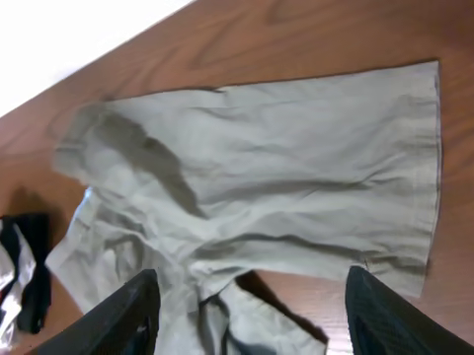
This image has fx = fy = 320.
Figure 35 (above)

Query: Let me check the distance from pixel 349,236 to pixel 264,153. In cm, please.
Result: Around 14.6 centimeters
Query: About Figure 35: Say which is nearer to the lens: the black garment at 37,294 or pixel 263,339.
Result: Pixel 263,339
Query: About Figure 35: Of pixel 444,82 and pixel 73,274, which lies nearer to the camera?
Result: Pixel 444,82
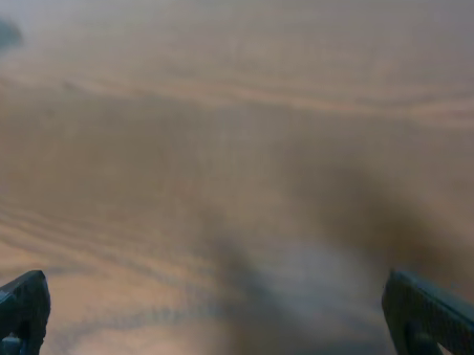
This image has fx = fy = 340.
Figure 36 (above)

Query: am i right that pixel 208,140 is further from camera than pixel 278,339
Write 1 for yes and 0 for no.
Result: 1
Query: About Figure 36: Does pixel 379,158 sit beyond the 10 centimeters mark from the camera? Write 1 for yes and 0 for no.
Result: 1
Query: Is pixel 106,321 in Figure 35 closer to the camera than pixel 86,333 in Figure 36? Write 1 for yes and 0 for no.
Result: 1
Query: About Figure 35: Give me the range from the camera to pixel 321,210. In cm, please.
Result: Around 36.4 centimeters
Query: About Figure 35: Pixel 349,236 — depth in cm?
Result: Around 34.5 centimeters
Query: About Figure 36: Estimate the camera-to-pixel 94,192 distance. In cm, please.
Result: Around 26.5 centimeters
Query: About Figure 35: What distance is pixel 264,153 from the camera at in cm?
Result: Around 41.0 centimeters
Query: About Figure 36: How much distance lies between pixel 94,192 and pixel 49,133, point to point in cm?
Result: Around 9.3 centimeters
